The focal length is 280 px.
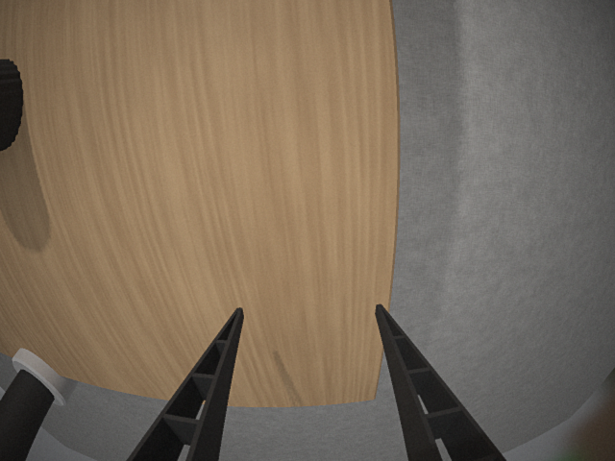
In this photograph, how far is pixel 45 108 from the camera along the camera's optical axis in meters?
0.096

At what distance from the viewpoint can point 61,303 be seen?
0.154 metres

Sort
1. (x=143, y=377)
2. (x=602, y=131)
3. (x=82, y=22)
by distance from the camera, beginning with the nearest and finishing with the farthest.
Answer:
(x=82, y=22)
(x=143, y=377)
(x=602, y=131)

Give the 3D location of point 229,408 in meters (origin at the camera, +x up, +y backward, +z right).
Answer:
(-1.019, -1.348, -0.448)

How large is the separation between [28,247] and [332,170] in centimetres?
21.7

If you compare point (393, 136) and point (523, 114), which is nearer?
point (393, 136)

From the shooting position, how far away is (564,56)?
0.585m

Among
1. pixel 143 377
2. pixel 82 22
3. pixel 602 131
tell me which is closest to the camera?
pixel 82 22

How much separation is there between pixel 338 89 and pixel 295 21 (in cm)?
3.4

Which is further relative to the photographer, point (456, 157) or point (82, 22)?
point (456, 157)

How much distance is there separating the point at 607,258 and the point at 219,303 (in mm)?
2050

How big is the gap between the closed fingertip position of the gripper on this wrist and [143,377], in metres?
0.174

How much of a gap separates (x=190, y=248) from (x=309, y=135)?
0.080 meters

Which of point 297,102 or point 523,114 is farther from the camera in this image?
point 523,114

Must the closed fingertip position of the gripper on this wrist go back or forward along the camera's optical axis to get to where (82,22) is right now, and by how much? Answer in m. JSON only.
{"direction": "back", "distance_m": 0.050}

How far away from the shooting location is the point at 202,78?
10.0cm

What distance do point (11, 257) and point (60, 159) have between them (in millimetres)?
123

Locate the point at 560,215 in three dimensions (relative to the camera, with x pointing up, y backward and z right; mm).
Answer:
(64, -867, 1090)

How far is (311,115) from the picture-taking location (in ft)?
0.359

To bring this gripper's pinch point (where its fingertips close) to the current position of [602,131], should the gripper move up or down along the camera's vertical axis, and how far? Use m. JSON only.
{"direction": "up", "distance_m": 0.479}

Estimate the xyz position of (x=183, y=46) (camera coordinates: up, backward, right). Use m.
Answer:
(0.078, -0.093, -0.053)

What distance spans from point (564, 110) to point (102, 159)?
4.207ft

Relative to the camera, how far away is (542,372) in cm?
143.8

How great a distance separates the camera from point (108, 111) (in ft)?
0.336

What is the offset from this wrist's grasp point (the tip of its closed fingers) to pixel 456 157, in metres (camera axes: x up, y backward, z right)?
(0.267, -0.643, 0.464)

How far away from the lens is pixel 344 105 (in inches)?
4.23

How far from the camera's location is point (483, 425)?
175.2 centimetres
